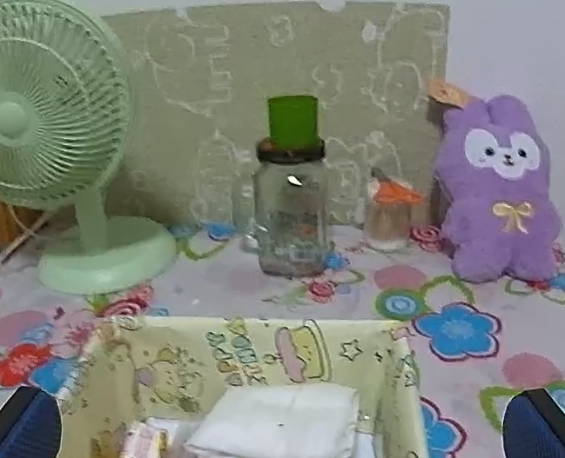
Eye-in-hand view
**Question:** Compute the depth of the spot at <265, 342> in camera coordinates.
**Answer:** 33.2 cm

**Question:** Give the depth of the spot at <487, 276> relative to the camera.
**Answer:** 53.8 cm

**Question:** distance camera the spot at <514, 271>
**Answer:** 53.7 cm

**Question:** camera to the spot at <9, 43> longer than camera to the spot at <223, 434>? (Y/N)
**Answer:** Y

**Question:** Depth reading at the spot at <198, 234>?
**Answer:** 68.0 cm

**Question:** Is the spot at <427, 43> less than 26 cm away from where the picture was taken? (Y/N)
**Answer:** N

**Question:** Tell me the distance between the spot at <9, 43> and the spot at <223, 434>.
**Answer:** 36.8 cm

